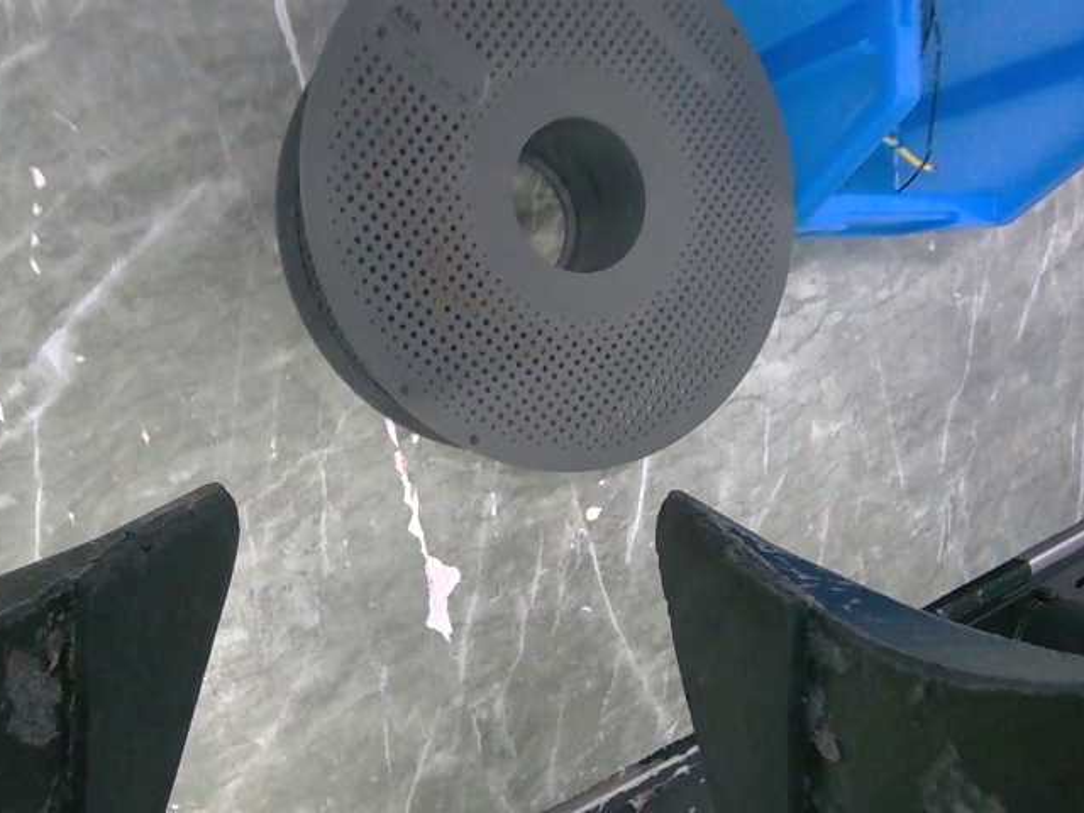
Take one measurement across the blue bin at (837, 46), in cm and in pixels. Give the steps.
Real span ~ 5.4 cm
Edge pixels: (781, 105), (918, 60)
Span in pixels = sqrt((918 - 781)**2 + (105 - 60)**2) = 144 px
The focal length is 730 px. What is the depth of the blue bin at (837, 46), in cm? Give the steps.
Depth = focal length * real span / span in pixels = 730 * 5.4 / 144 = 27.4 cm
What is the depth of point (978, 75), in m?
0.360
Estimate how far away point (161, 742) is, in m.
0.113
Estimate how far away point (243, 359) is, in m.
0.285
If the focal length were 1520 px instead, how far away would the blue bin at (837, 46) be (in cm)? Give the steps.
Depth = focal length * real span / span in pixels = 1520 * 5.4 / 144 = 57.0 cm
